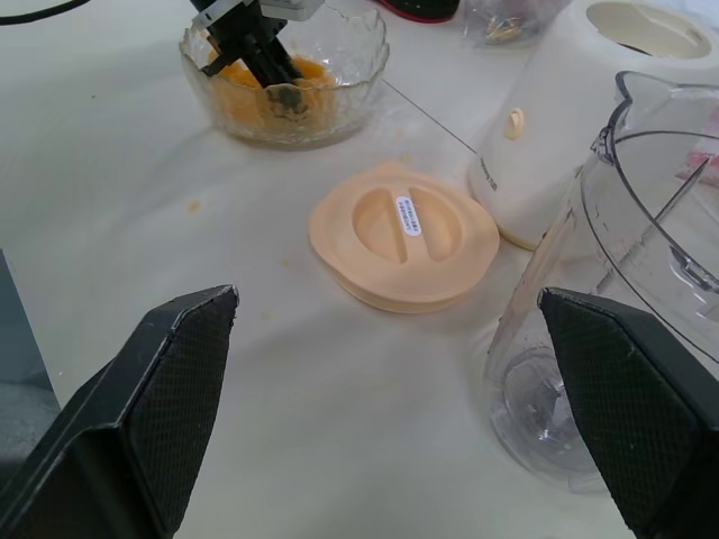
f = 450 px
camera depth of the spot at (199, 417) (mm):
76
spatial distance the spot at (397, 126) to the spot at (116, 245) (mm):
274
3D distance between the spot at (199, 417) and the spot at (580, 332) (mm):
72
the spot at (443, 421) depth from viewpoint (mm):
258
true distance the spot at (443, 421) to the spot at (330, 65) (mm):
347
